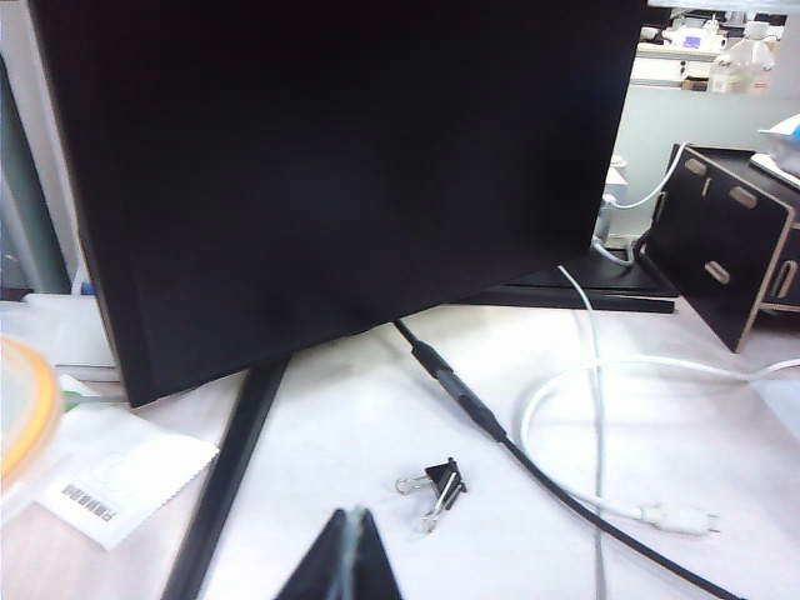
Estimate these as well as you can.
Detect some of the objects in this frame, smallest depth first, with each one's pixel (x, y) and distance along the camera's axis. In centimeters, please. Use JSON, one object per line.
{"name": "black computer monitor", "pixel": [258, 180], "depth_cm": 27.5}
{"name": "white power cable", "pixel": [663, 516], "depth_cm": 29.7}
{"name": "black binder clip", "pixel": [446, 480], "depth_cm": 29.8}
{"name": "white paper packet", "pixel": [121, 466], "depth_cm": 30.7}
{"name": "white power cable", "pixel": [79, 276], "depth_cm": 36.2}
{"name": "black cable", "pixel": [435, 365], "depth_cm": 38.2}
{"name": "black drawer box", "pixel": [725, 231], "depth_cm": 47.5}
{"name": "clear plastic bottle", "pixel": [746, 66], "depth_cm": 87.4}

